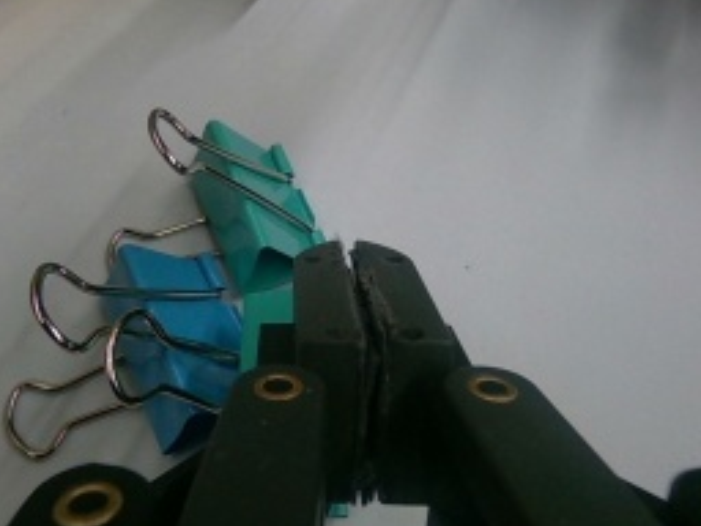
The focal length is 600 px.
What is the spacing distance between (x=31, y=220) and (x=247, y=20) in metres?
0.11

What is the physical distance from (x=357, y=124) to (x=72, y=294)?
0.10 meters

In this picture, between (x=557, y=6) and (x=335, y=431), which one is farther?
(x=557, y=6)

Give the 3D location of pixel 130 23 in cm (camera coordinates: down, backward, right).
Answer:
(-8.4, -20.0, -7.7)

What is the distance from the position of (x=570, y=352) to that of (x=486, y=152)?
7.0cm

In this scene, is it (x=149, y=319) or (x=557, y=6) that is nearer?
(x=149, y=319)

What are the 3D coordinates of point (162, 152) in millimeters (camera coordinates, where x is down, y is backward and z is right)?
(-32, -165, -54)

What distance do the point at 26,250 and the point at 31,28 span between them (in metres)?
0.09

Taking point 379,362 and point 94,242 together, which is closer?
point 379,362

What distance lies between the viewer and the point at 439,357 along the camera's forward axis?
82mm

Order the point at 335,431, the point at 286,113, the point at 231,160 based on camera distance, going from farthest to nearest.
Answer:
1. the point at 286,113
2. the point at 231,160
3. the point at 335,431

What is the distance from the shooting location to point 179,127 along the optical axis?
0.16 metres

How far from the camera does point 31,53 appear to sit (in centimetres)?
18.4

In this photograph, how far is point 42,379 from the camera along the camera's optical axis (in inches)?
5.08

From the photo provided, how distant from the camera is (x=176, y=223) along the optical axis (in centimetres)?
15.8

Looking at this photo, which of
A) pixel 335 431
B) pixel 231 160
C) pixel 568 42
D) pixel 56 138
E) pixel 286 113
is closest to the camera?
pixel 335 431

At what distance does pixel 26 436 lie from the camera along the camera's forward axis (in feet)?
0.40

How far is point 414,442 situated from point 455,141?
131 millimetres

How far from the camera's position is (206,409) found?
113 mm

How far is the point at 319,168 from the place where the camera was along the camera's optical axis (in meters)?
0.18

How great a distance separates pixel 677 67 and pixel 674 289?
0.355 ft

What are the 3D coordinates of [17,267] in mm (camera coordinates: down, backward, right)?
(1, -143, -84)

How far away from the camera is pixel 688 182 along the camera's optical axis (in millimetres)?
204
